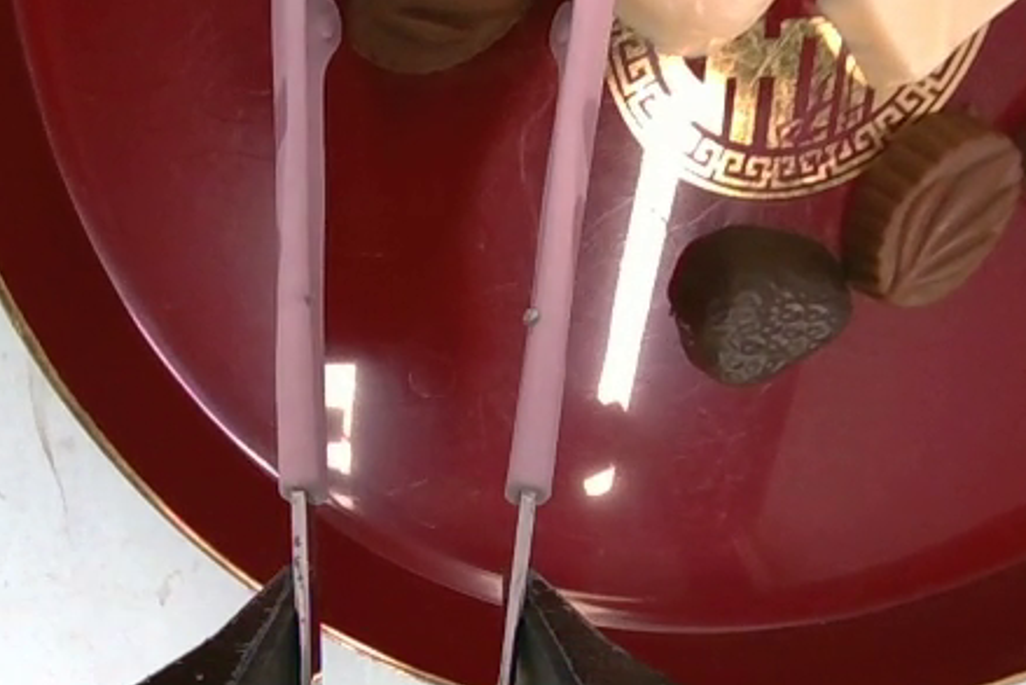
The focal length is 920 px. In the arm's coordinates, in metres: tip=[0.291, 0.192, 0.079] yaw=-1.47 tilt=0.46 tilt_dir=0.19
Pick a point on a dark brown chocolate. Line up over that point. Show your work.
Dark brown chocolate: at (763, 300)
Spot straight below the gripper: (425, 447)
Gap right in the picture ≈ 0.063 m
Gap up in the picture ≈ 0.037 m
Picture right, in the arm's axes = (cos(yaw), sin(yaw)) = (cos(-1.47), sin(-1.47)) = (0.101, -0.995)
Picture up, in the arm's axes = (-sin(yaw), cos(yaw)) = (0.995, 0.101)
Move = gap right × picture right + gap up × picture up = 0.063 × (0.101, -0.995) + 0.037 × (0.995, 0.101) = (0.043, -0.059) m
New position = tip + move = (0.291, 0.192) + (0.043, -0.059) = (0.334, 0.133) m
Length of the move = √(0.043² + (-0.059)²) = 0.073 m
Lined up to begin with (within 0.02 m)? 0.073 ≥ 0.02, so no
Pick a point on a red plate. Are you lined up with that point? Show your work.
Red plate: at (907, 522)
Spot straight below the gripper: (425, 447)
Gap right in the picture ≈ 0.112 m
Gap up in the picture ≈ -0.019 m
Picture right, in the arm's axes = (cos(yaw), sin(yaw)) = (cos(-1.47), sin(-1.47)) = (0.101, -0.995)
Picture up, in the arm's axes = (-sin(yaw), cos(yaw)) = (0.995, 0.101)
Move = gap right × picture right + gap up × picture up = 0.112 × (0.101, -0.995) + (-0.019) × (0.995, 0.101) = (-0.008, -0.113) m
New position = tip + move = (0.291, 0.192) + (-0.008, -0.113) = (0.283, 0.079) m
Length of the move = √((-0.008)² + (-0.113)²) = 0.113 m
Lined up (within 0.02 m)? 0.113 ≥ 0.02, so no
